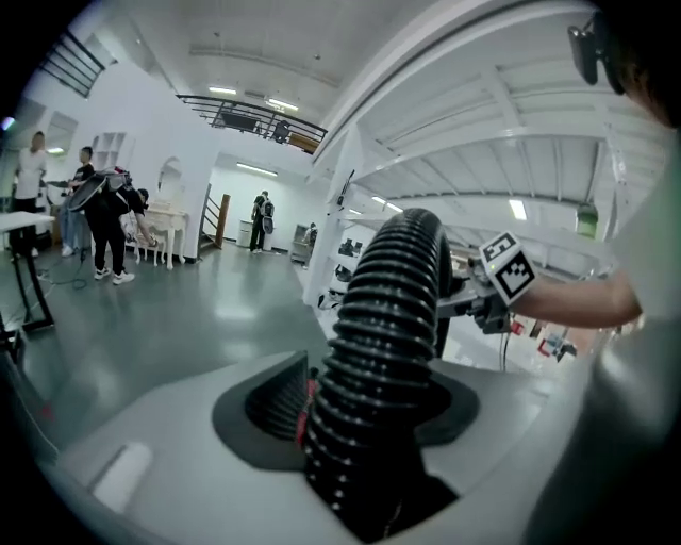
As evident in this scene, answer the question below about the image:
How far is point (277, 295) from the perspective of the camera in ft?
6.710

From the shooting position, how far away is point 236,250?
3.582 meters

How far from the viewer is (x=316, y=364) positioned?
3.603ft

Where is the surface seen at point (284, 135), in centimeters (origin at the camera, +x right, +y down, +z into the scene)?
(-169.1, -371.9, 343.7)

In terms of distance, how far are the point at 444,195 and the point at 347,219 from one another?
0.947m

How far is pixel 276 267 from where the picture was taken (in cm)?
326.5

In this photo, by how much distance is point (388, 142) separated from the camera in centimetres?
207.0

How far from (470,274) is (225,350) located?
1394mm

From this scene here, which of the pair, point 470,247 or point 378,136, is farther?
point 378,136

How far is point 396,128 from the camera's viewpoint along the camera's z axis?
1.682m

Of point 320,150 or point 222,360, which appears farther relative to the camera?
point 320,150

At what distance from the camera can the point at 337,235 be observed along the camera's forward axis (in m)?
1.836

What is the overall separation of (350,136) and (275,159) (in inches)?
115.61

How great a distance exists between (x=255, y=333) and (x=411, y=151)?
3221 mm

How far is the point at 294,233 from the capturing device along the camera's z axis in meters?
5.101

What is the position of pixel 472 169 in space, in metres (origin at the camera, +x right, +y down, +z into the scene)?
(0.776, -0.628, 0.733)

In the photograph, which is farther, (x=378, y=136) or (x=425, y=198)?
(x=378, y=136)

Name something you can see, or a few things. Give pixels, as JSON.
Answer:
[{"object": "vacuum hose", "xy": [383, 350]}]
